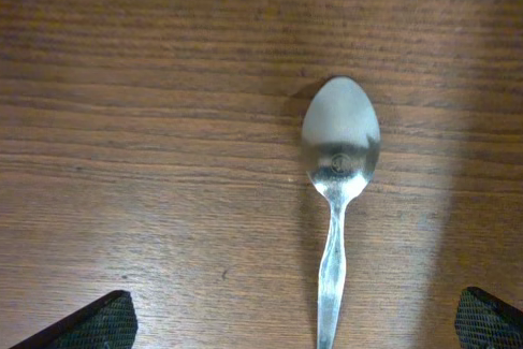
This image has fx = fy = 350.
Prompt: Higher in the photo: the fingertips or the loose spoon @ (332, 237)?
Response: The loose spoon @ (332, 237).

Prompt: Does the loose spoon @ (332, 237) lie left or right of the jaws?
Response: Right.

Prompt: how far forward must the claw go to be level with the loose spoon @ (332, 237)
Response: 49 mm.

